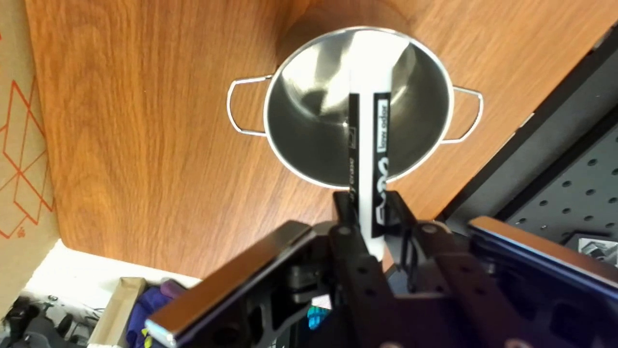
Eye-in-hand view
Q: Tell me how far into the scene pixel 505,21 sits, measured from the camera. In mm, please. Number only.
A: 215
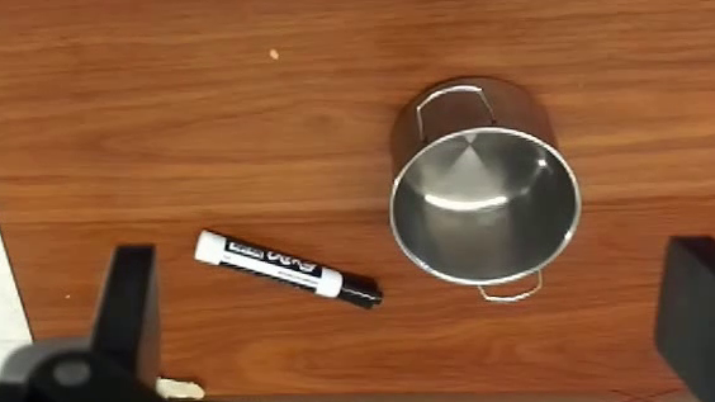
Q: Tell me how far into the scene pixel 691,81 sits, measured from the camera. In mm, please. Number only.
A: 526
